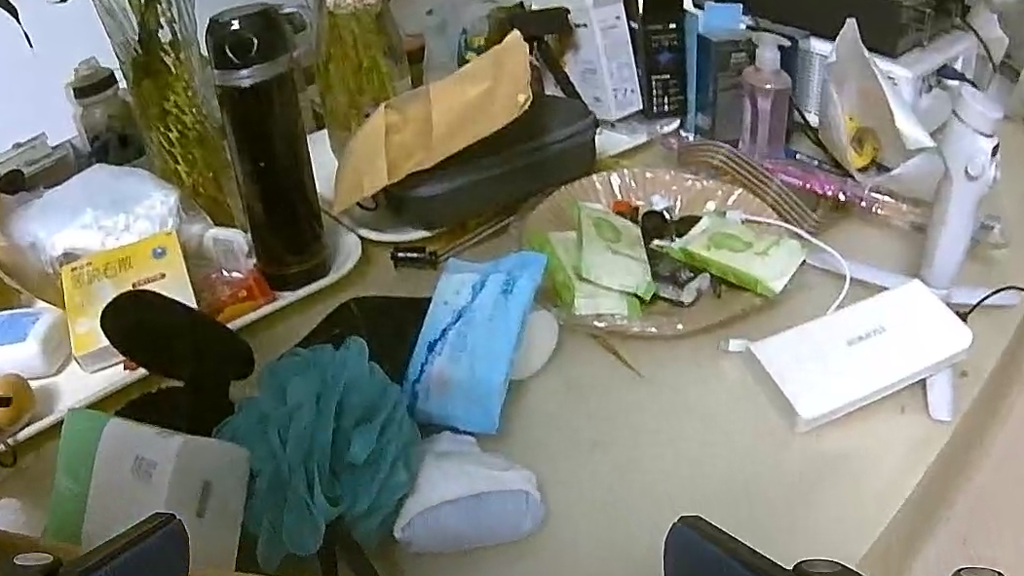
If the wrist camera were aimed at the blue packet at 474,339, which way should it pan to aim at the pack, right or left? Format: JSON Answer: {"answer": "left"}
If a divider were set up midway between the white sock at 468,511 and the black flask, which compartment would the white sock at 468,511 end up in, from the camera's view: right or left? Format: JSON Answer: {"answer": "right"}
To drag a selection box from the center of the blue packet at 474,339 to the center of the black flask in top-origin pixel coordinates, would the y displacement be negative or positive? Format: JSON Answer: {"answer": "negative"}
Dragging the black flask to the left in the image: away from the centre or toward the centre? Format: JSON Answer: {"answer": "away from the centre"}
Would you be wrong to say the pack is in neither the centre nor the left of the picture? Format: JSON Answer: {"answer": "yes"}
